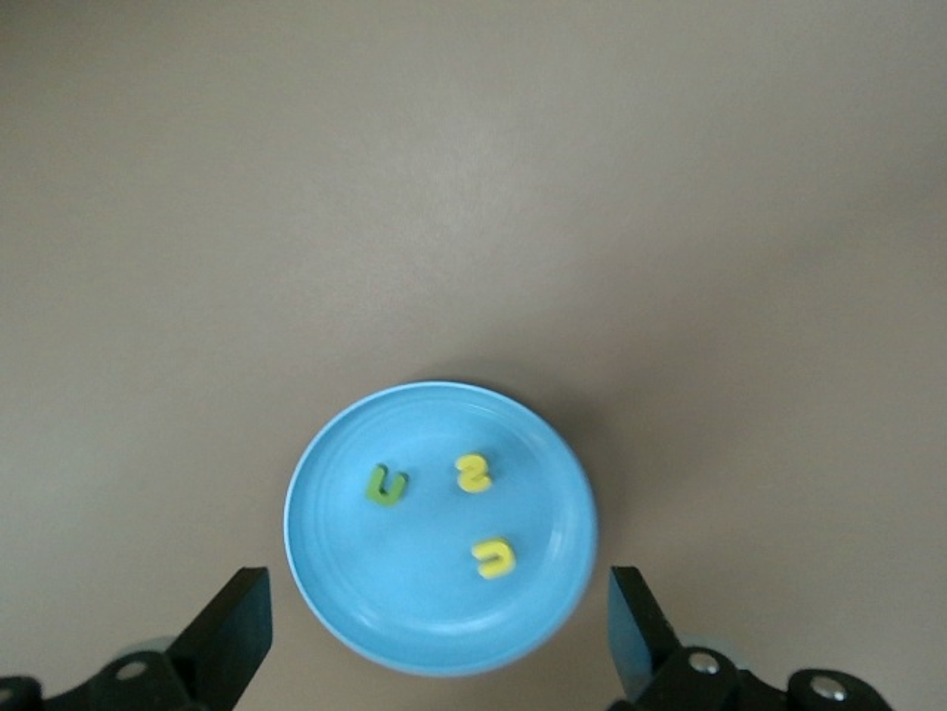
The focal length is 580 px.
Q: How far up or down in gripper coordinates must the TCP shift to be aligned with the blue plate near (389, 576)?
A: Down 103 millimeters
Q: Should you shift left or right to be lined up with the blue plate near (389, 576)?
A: Left
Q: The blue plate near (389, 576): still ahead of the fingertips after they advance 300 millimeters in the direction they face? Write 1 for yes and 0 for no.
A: 0
